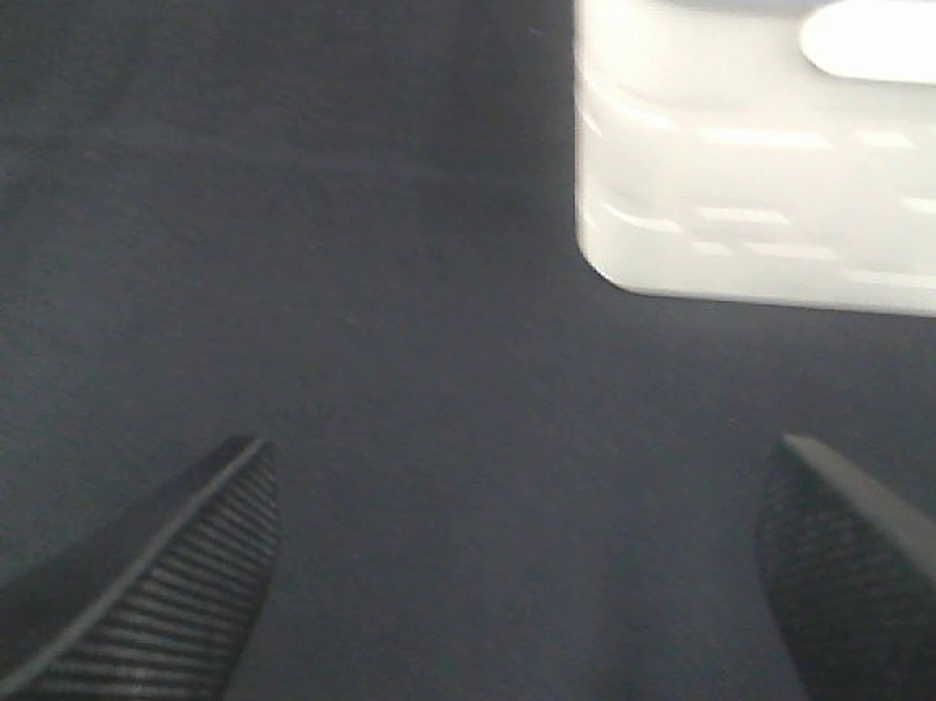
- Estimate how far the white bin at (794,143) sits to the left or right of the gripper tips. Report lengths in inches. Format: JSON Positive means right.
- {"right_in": 4.0}
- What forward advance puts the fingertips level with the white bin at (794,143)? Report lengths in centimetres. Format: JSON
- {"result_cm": 18.2}
